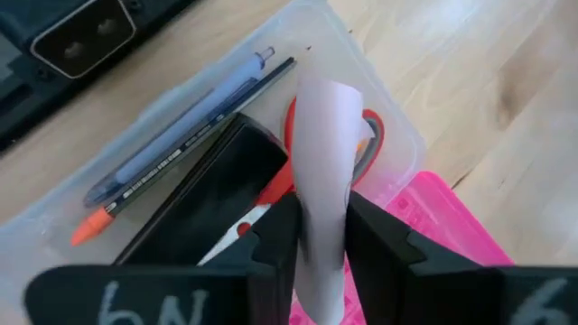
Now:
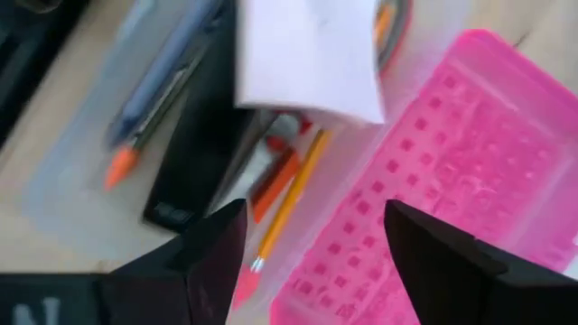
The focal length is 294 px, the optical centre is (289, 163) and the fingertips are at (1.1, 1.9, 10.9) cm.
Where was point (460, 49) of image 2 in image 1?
[415, 182]
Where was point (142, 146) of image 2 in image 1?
[120, 210]
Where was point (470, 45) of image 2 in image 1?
[423, 180]
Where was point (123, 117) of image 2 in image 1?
[109, 182]
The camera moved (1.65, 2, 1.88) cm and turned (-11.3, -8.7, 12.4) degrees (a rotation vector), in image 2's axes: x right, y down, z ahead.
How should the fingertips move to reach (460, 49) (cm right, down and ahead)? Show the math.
Same point in image 1: (415, 182)
Lens distortion: small
With the camera's turn undone = (415, 182) rotated by (11.3, 8.7, -12.4) degrees = (469, 88)
Disparity in y = 88 - 49 = 39 px
Pixels from centre = 88 - 163 = -75 px
Depth = (focal length * move down - pixels from centre * move ahead) / disparity = (294 * 2 - (-75) * 1.88) / 39 = (588 - (-141)) / 39 = 729 / 39 = 18.7 cm
Right of the camera ~ 11.0 cm
Down from the camera ~ -7.4 cm
From the fingertips = (right, down, depth) - fingertips = (11.0, -7.4, 18.7) - (1.1, 1.9, 10.9) = (9.9, -9.3, 7.8) cm
Between the fingers? no
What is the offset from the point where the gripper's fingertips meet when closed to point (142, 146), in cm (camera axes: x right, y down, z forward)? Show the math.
Same point in image 1: (120, 210)
Lens distortion: small
With the camera's turn undone = (120, 210) rotated by (11.3, 8.7, -12.4) degrees = (184, 178)
Disparity in x = 184 - 142 = 42 px
Pixels from centre = 184 - 289 = -105 px
Depth = (focal length * move right - pixels from centre * move ahead) / disparity = (294 * 1.65 - (-105) * 1.88) / 42 = (485.1 - (-197.4)) / 42 = 682.5 / 42 = 16.2 cm
Right of the camera = (x - centre x) * depth / focal length = (142 - 289) * 16.2 / 294 = -8.1 cm
Down from the camera = (y - centre y) * depth / focal length = (146 - 163) * 16.2 / 294 = -0.9 cm
From the fingertips = (right, down, depth) - fingertips = (-8.1, -0.9, 16.2) - (1.1, 1.9, 10.9) = (-9.2, -2.8, 5.3) cm
Between the fingers? no
